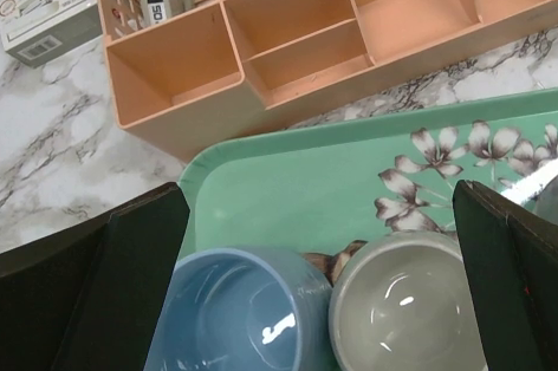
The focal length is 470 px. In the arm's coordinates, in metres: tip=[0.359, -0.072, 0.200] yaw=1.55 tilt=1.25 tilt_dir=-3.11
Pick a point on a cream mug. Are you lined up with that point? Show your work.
Cream mug: pixel (408, 318)
Spot straight below the gripper: (359, 242)
Error right in the picture ~ 0.023 m
Error up in the picture ~ -0.039 m
Picture right, in the arm's axes = (cos(yaw), sin(yaw)) = (cos(1.55), sin(1.55)) = (0.021, 1.000)
Picture up, in the arm's axes = (-sin(yaw), cos(yaw)) = (-1.000, 0.021)
Move = error right * picture right + error up * picture up = 0.023 * (0.021, 1.000) + (-0.039) * (-1.000, 0.021) = (0.039, 0.022) m
Target = tip + move = (0.359, -0.072) + (0.039, 0.022) = (0.398, -0.050) m
Distance to move = sqrt(0.039**2 + 0.022**2) = 0.045 m
Lined up (within 0.02 m)? 0.045 >= 0.02, so no
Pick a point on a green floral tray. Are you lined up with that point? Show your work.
Green floral tray: pixel (315, 188)
Spot straight below the gripper: (359, 242)
Error right in the picture ~ -0.039 m
Error up in the picture ~ 0.050 m
Picture right, in the arm's axes = (cos(yaw), sin(yaw)) = (cos(1.55), sin(1.55)) = (0.021, 1.000)
Picture up, in the arm's axes = (-sin(yaw), cos(yaw)) = (-1.000, 0.021)
Move = error right * picture right + error up * picture up = -0.039 * (0.021, 1.000) + 0.050 * (-1.000, 0.021) = (-0.051, -0.038) m
Target = tip + move = (0.359, -0.072) + (-0.051, -0.038) = (0.308, -0.110) m
Distance to move = sqrt((-0.051)**2 + (-0.038)**2) = 0.064 m
Lined up (within 0.02 m)? 0.064 >= 0.02, so no
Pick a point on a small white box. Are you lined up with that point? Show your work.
Small white box: pixel (47, 17)
Spot straight below the gripper: (359, 242)
Error right in the picture ~ -0.261 m
Error up in the picture ~ 0.200 m
Picture right, in the arm's axes = (cos(yaw), sin(yaw)) = (cos(1.55), sin(1.55)) = (0.021, 1.000)
Picture up, in the arm's axes = (-sin(yaw), cos(yaw)) = (-1.000, 0.021)
Move = error right * picture right + error up * picture up = -0.261 * (0.021, 1.000) + 0.200 * (-1.000, 0.021) = (-0.205, -0.257) m
Target = tip + move = (0.359, -0.072) + (-0.205, -0.257) = (0.154, -0.329) m
Distance to move = sqrt((-0.205)**2 + (-0.257)**2) = 0.329 m
Lined up (within 0.02 m)? 0.329 >= 0.02, so no
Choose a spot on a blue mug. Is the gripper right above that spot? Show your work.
Blue mug: pixel (237, 330)
Spot straight below the gripper: (359, 242)
Error right in the picture ~ -0.092 m
Error up in the picture ~ -0.045 m
Picture right, in the arm's axes = (cos(yaw), sin(yaw)) = (cos(1.55), sin(1.55)) = (0.021, 1.000)
Picture up, in the arm's axes = (-sin(yaw), cos(yaw)) = (-1.000, 0.021)
Move = error right * picture right + error up * picture up = -0.092 * (0.021, 1.000) + (-0.045) * (-1.000, 0.021) = (0.043, -0.093) m
Target = tip + move = (0.359, -0.072) + (0.043, -0.093) = (0.402, -0.165) m
Distance to move = sqrt(0.043**2 + (-0.093)**2) = 0.102 m
Lined up (within 0.02 m)? 0.102 >= 0.02, so no
